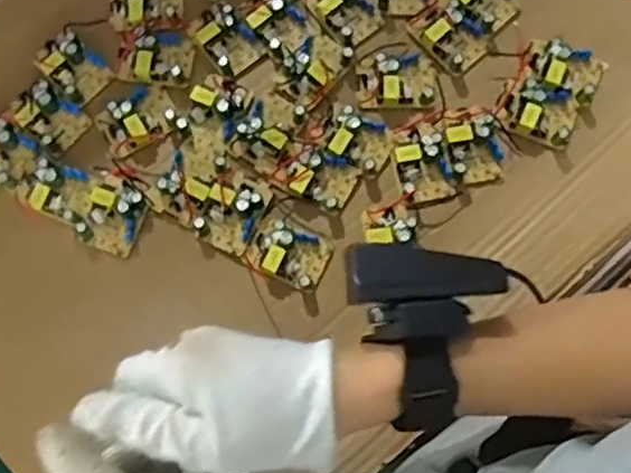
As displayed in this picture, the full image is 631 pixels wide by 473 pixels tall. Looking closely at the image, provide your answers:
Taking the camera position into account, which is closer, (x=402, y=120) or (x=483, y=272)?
(x=483, y=272)

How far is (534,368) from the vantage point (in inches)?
12.82

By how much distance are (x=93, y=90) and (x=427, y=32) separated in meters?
0.229

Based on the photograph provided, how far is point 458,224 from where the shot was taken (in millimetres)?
439

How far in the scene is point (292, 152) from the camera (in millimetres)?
435

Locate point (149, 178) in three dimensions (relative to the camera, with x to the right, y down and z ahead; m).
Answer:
(-0.111, -0.039, 0.436)

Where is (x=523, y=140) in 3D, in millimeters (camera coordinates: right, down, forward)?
(136, -63, 443)

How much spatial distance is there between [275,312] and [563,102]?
23.5 cm

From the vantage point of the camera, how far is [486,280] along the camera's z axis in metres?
0.298

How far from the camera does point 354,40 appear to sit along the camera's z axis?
1.494 ft

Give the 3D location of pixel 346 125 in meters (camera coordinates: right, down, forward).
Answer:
(0.020, -0.072, 0.429)

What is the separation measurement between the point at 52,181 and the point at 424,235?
0.798 feet

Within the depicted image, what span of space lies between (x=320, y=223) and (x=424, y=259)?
0.139 metres

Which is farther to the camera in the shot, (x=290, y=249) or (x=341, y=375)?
(x=290, y=249)

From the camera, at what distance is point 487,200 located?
0.445 m

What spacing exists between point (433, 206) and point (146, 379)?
227 millimetres

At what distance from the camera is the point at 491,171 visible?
0.436 meters

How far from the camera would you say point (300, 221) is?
43.1 cm

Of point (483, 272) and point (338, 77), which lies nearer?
point (483, 272)

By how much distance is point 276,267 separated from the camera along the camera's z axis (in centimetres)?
40.8

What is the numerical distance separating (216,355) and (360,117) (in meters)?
0.210
